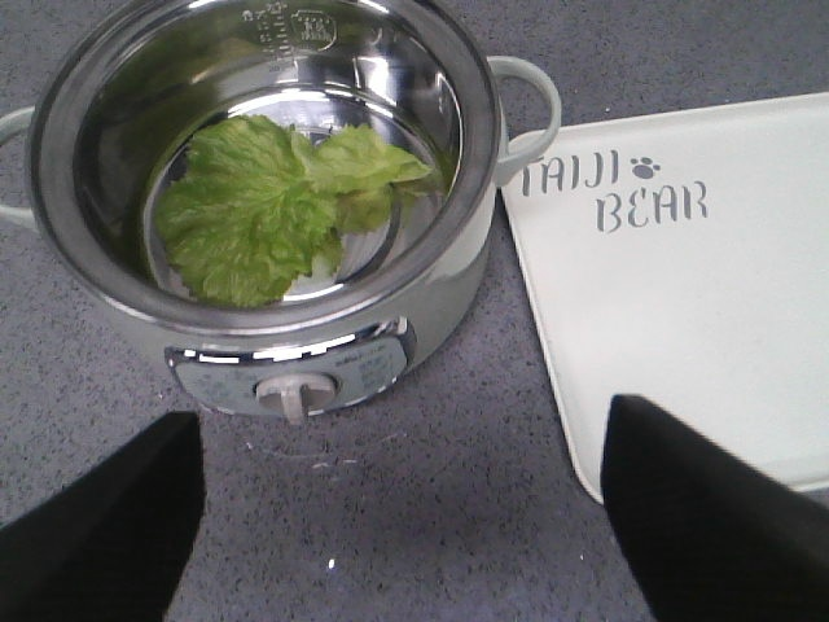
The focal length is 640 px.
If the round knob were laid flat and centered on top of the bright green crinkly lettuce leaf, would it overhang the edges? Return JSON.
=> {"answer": "no"}
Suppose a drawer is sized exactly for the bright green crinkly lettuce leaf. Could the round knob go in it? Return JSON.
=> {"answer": "yes"}
